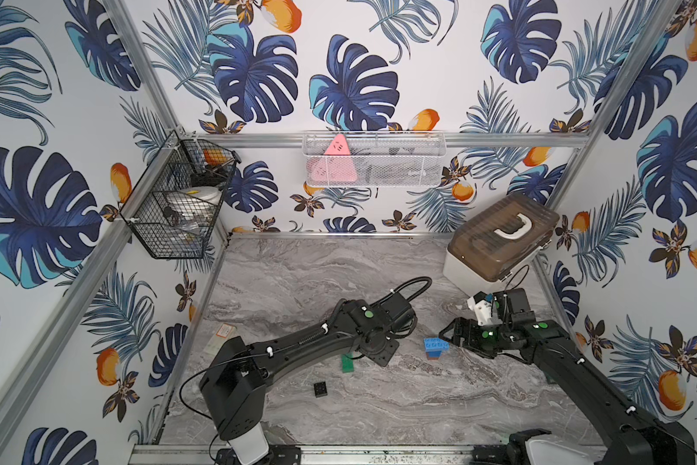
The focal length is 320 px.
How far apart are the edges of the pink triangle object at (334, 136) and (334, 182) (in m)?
0.122
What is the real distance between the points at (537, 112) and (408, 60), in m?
0.398
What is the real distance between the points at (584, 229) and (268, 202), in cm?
104.0
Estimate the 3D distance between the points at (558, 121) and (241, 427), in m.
1.087
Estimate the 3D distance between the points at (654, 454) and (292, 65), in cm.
102.9
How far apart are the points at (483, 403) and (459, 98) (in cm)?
82.0
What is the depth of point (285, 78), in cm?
83.7
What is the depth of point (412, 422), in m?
0.827
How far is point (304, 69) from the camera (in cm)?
82.4
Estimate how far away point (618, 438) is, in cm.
41.1
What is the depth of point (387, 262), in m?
1.164
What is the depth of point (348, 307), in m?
0.583
